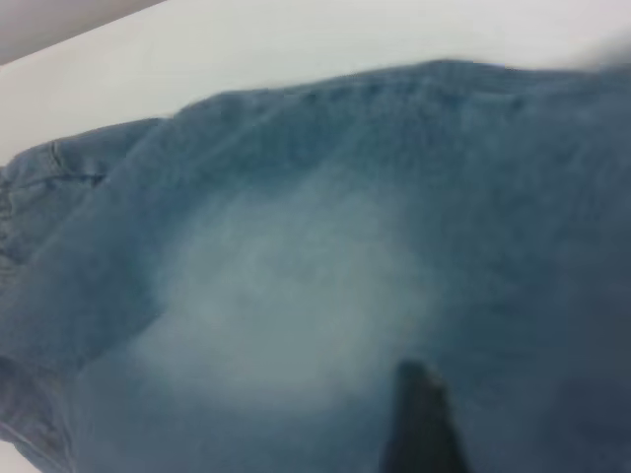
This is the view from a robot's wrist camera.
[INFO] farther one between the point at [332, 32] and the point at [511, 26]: The point at [332, 32].
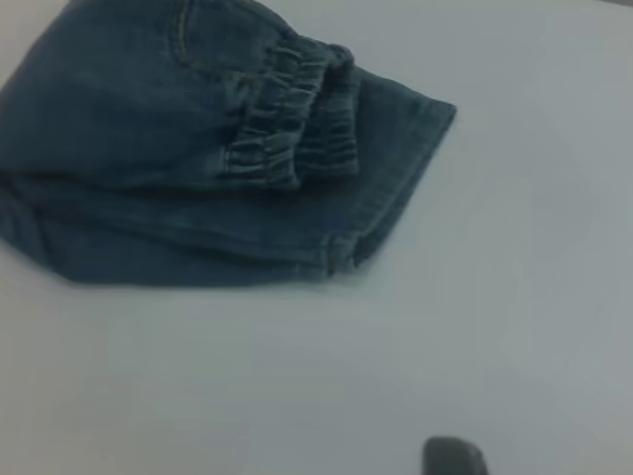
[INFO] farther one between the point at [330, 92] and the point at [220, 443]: The point at [330, 92].
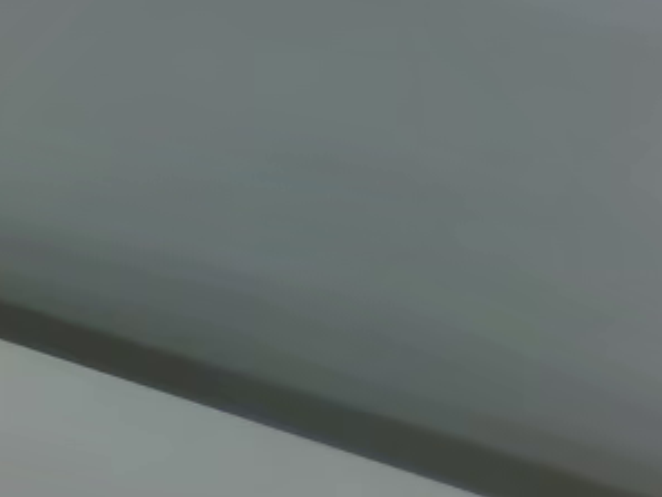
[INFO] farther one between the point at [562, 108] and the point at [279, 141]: The point at [279, 141].
